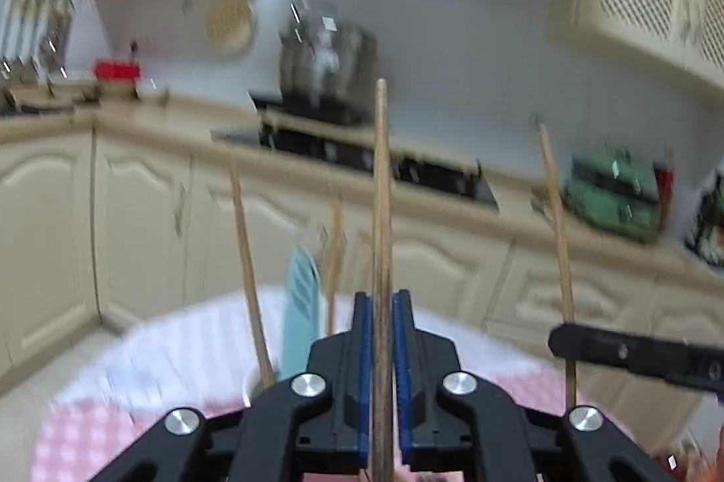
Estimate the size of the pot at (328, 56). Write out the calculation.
Real size ≈ 27.1 cm
Edge pixels: (281, 50), (375, 57)
Apparent size = √((375 - 281)² + (57 - 50)²) = 94 px
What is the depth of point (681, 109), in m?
1.195
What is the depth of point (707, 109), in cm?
117.6
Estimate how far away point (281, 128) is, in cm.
114.4
